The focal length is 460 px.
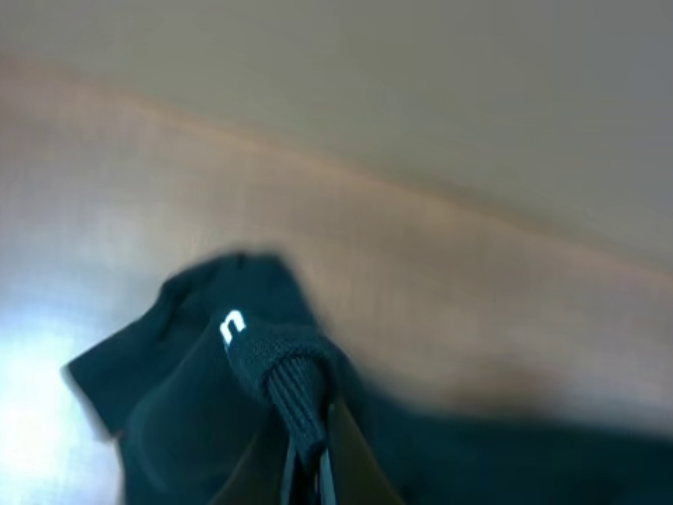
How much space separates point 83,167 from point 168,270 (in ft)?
0.483

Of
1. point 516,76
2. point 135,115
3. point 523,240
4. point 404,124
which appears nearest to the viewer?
point 516,76

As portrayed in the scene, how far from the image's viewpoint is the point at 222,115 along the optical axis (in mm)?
503

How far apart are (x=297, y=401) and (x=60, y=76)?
0.553m

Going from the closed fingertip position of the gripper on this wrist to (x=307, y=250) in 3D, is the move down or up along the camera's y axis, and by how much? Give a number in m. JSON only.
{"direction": "up", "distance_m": 0.036}

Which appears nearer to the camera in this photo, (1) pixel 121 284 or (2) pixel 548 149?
(1) pixel 121 284

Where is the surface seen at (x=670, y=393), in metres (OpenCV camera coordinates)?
(0.356, 0.151, 0.499)

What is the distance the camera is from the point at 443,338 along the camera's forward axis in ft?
1.516

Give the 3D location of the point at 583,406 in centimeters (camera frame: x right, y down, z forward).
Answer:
(24.8, 15.4, 46.6)

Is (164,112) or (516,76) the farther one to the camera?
(164,112)

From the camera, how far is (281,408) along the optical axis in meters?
0.084

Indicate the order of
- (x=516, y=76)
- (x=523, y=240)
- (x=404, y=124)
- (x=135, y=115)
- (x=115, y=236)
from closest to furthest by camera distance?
(x=516, y=76), (x=115, y=236), (x=404, y=124), (x=135, y=115), (x=523, y=240)

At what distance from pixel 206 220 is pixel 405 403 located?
0.262m

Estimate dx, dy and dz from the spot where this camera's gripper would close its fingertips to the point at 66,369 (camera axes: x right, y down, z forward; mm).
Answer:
(-216, 62, 266)

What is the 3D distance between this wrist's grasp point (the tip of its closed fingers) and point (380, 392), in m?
0.341

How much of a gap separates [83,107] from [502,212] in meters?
0.494

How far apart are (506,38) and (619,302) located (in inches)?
13.65

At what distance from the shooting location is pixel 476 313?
48.6 centimetres

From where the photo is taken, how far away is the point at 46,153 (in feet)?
1.473

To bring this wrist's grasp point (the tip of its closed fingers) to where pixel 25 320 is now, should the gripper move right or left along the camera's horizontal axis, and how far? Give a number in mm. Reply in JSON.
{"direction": "left", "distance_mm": 258}

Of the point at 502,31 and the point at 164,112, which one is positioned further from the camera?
the point at 164,112

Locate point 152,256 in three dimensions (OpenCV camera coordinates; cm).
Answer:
(-17.6, 0.3, 42.6)

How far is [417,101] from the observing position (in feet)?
1.424

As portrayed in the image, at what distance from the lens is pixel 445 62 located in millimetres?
391

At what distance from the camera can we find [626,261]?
57.5cm

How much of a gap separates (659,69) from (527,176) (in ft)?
0.497

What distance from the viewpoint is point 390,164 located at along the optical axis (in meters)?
0.519
